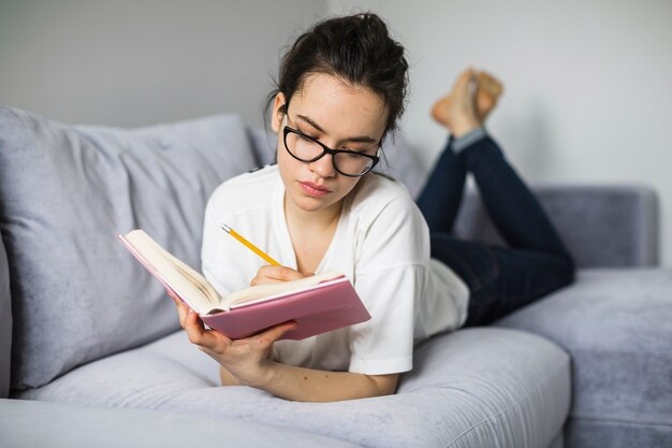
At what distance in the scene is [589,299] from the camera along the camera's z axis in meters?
1.91

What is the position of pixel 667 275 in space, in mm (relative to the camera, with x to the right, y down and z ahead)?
(988, 154, 2139)

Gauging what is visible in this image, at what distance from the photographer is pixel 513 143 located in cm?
309

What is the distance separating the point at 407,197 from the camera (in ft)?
4.33

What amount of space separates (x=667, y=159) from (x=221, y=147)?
1823 millimetres

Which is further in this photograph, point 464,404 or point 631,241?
point 631,241

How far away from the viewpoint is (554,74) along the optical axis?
2.94 metres

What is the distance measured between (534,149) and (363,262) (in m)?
1.99

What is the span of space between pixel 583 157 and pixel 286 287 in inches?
90.9

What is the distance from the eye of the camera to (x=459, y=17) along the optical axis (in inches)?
122

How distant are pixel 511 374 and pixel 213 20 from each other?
5.52 feet

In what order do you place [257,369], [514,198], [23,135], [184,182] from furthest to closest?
1. [514,198]
2. [184,182]
3. [23,135]
4. [257,369]

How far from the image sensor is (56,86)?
6.24 feet

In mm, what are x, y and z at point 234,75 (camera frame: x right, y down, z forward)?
(-374, -546, 2643)

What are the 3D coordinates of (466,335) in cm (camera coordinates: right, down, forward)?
(30, 26, 164)

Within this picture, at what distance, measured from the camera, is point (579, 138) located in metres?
2.94

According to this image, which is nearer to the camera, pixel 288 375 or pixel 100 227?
pixel 288 375

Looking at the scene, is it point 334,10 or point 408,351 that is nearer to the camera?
point 408,351

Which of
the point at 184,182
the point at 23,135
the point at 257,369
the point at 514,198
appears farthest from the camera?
the point at 514,198

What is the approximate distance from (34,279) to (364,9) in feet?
7.27

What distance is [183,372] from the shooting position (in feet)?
4.61

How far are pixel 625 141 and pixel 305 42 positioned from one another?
2060 millimetres

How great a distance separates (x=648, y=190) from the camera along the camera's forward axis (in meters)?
2.59
